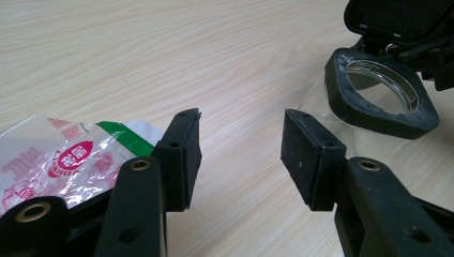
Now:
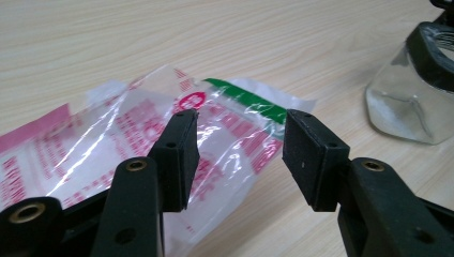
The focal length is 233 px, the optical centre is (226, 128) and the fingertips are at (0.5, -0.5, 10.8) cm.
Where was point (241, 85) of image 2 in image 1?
[137, 129]
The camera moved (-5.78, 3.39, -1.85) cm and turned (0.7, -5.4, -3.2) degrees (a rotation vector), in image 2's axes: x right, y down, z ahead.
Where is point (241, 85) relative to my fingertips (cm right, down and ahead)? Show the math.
Same point in image 1: (137, 129)
Lens distortion: small
Without the rotation = (137, 129) rotated by (-0.7, 5.4, 3.2) degrees = (161, 128)
Disparity in x = 161 − 241 = -80 px
Pixels from centre = 161 − 226 = -65 px
Depth = (focal length × move right − pixels from centre × move ahead) ÷ disparity = (233 × (-5.78) − (-65) × (-1.85)) ÷ (-80) = (-1346.74 − 120.25) ÷ (-80) = -1466.99 ÷ (-80) = 18.3 cm
Right of the camera = (x − centre x) × depth ÷ focal length = (241 − 226) × 18.3 ÷ 233 = 1.2 cm
Down from the camera = (y − centre y) × depth ÷ focal length = (85 − 128) × 18.3 ÷ 233 = -3.4 cm
From the fingertips = (right, down, depth) − fingertips = (1.2, -3.4, 18.3) − (0.5, -0.5, 10.8) = (0.7, -2.9, 7.5) cm
Between the fingers? no
